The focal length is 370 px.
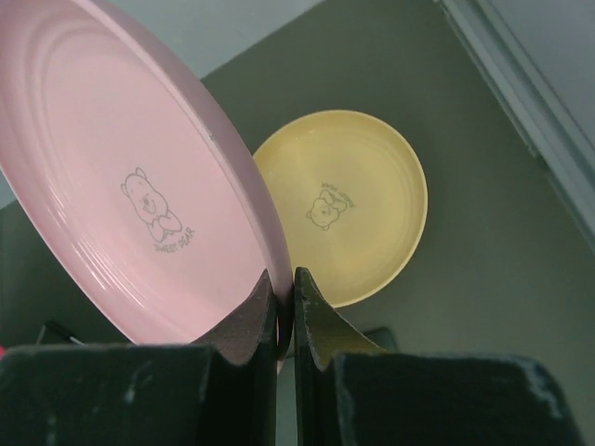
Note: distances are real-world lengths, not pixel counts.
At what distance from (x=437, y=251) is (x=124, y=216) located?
26.0cm

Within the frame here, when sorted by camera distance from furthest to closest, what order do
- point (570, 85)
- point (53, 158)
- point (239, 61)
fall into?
point (239, 61) → point (570, 85) → point (53, 158)

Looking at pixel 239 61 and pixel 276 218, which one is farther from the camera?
pixel 239 61

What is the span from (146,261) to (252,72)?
0.337 metres

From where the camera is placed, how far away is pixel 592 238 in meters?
0.289

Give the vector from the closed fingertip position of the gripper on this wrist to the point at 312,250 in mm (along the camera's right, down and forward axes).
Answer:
(19, 4, 218)

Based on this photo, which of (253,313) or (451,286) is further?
(451,286)

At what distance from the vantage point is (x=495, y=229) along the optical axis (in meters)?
0.316

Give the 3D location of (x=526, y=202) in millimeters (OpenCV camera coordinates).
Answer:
(197, -21, 311)

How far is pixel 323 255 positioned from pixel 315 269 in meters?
0.016

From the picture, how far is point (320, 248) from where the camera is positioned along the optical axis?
36.4 centimetres

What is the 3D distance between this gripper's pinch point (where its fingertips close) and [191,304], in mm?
78

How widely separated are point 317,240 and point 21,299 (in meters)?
0.482

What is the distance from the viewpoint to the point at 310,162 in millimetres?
389

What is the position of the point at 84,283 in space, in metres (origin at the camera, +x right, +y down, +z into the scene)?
(-0.131, 0.035, 0.221)

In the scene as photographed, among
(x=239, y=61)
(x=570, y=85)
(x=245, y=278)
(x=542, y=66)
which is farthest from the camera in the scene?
(x=239, y=61)

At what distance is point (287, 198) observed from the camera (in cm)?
39.1

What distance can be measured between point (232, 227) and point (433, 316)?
0.778ft

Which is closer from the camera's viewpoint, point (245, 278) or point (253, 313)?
point (253, 313)

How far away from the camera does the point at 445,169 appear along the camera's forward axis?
1.129 ft

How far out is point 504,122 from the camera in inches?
13.10

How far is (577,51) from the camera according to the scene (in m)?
0.281

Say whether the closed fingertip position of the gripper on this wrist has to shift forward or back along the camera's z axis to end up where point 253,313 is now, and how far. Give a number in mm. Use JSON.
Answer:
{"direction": "back", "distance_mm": 53}

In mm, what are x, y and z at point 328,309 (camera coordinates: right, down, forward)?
(9, 23, 99)

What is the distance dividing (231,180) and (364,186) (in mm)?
275

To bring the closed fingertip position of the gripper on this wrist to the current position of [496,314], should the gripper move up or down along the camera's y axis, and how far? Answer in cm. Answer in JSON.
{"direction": "down", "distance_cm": 5.3}

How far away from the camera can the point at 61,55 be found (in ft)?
0.491
